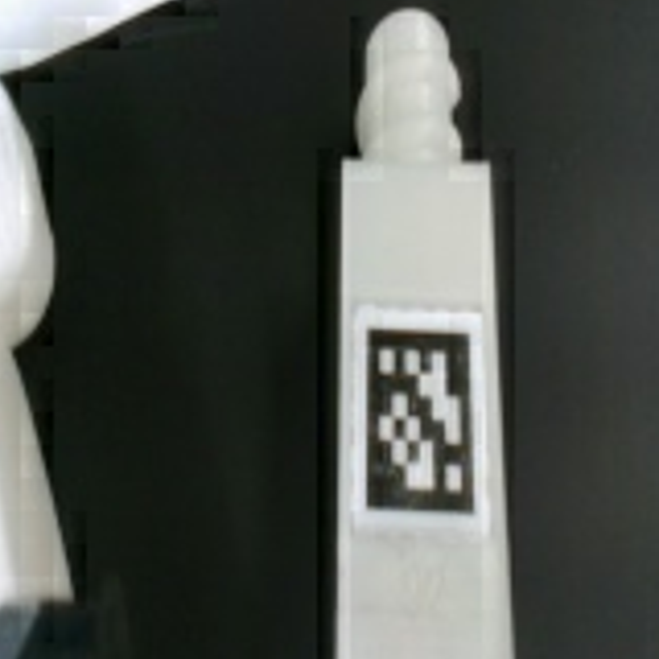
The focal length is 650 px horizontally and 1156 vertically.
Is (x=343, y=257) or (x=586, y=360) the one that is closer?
(x=343, y=257)

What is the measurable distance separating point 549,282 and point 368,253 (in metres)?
0.056

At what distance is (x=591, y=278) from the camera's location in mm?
159

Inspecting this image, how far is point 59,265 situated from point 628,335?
139 millimetres

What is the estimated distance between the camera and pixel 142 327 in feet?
0.522

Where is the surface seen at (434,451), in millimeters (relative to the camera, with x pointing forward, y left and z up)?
(119, -19, -13)

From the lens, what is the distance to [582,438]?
0.151 m

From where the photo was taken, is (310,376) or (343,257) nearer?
(343,257)

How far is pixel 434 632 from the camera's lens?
0.112 metres

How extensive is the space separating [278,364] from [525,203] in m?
0.067

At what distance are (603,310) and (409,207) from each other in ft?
0.194

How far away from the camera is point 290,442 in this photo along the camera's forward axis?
0.152 metres

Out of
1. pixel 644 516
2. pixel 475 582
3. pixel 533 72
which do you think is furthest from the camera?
pixel 533 72

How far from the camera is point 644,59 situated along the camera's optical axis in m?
0.171

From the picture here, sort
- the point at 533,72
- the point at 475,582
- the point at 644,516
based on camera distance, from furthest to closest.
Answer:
1. the point at 533,72
2. the point at 644,516
3. the point at 475,582

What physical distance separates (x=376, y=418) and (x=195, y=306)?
5.9cm

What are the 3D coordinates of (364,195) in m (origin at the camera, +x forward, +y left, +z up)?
(0.130, -0.007, 0.015)

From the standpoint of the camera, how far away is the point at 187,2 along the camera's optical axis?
179 mm

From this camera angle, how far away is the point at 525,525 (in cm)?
14.7

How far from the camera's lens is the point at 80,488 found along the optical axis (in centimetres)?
15.1

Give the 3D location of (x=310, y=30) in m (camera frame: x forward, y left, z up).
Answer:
(0.176, 0.005, 0.046)

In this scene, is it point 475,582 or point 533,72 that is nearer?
point 475,582

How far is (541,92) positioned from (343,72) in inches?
2.07
